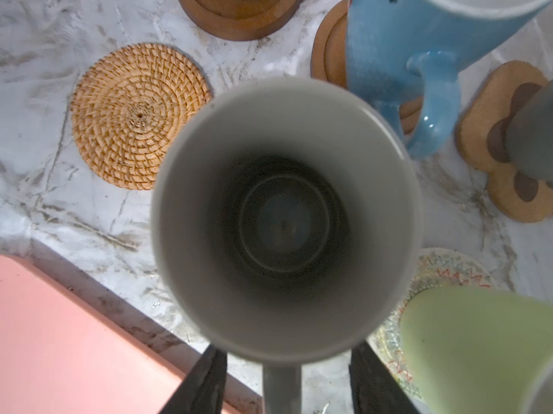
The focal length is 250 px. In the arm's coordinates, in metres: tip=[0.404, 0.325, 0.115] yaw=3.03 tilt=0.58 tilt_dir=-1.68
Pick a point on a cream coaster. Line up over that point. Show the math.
Cream coaster: pixel (440, 272)
Spot straight below the gripper: (286, 351)
Offset right in the image ~ 0.116 m
Offset up in the image ~ 0.015 m
Image right, in the arm's axes = (cos(yaw), sin(yaw)) = (cos(3.03), sin(3.03)) = (-0.994, 0.111)
Image up, in the arm's axes = (-sin(yaw), cos(yaw)) = (-0.111, -0.994)
Move = offset right * image right + offset up * image up = 0.116 * (-0.994, 0.111) + 0.015 * (-0.111, -0.994) = (-0.117, -0.002) m
New position = tip + move = (0.404, 0.325) + (-0.117, -0.002) = (0.287, 0.323) m
Distance to move = sqrt((-0.117)**2 + (-0.002)**2) = 0.117 m
Already lined up (within 0.02 m)? 0.117 >= 0.02, so no
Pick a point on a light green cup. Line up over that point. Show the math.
Light green cup: pixel (480, 354)
Spot straight below the gripper: (286, 351)
Offset right in the image ~ 0.081 m
Offset up in the image ~ -0.006 m
Image right, in the arm's axes = (cos(yaw), sin(yaw)) = (cos(3.03), sin(3.03)) = (-0.994, 0.111)
Image up, in the arm's axes = (-sin(yaw), cos(yaw)) = (-0.111, -0.994)
Move = offset right * image right + offset up * image up = 0.081 * (-0.994, 0.111) + (-0.006) * (-0.111, -0.994) = (-0.080, 0.015) m
New position = tip + move = (0.404, 0.325) + (-0.080, 0.015) = (0.324, 0.340) m
Distance to move = sqrt((-0.080)**2 + 0.015**2) = 0.081 m
Already lined up (within 0.02 m)? 0.081 >= 0.02, so no
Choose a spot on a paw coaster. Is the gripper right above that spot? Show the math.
Paw coaster: pixel (487, 148)
Spot straight below the gripper: (286, 351)
Offset right in the image ~ 0.156 m
Offset up in the image ~ 0.104 m
Image right, in the arm's axes = (cos(yaw), sin(yaw)) = (cos(3.03), sin(3.03)) = (-0.994, 0.111)
Image up, in the arm's axes = (-sin(yaw), cos(yaw)) = (-0.111, -0.994)
Move = offset right * image right + offset up * image up = 0.156 * (-0.994, 0.111) + 0.104 * (-0.111, -0.994) = (-0.167, -0.086) m
New position = tip + move = (0.404, 0.325) + (-0.167, -0.086) = (0.237, 0.239) m
Distance to move = sqrt((-0.167)**2 + (-0.086)**2) = 0.188 m
Lined up (within 0.02 m)? 0.188 >= 0.02, so no
